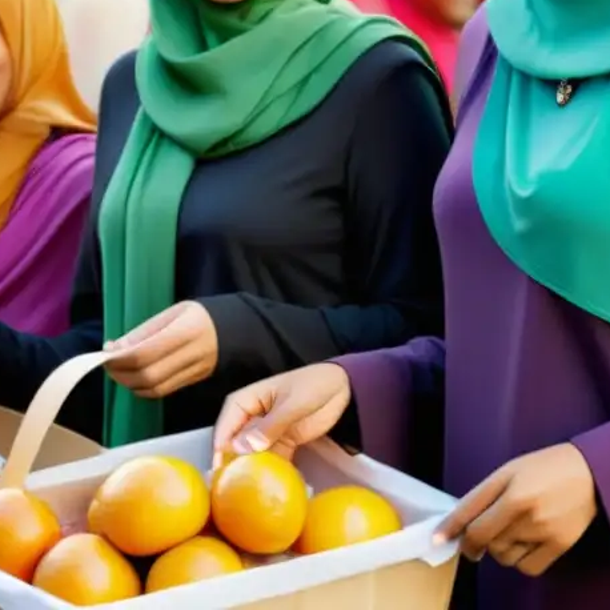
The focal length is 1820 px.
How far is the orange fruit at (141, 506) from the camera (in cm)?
196.1
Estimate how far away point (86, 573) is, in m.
1.88
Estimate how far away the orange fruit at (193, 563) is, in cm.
190.9
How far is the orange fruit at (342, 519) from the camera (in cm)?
198.4
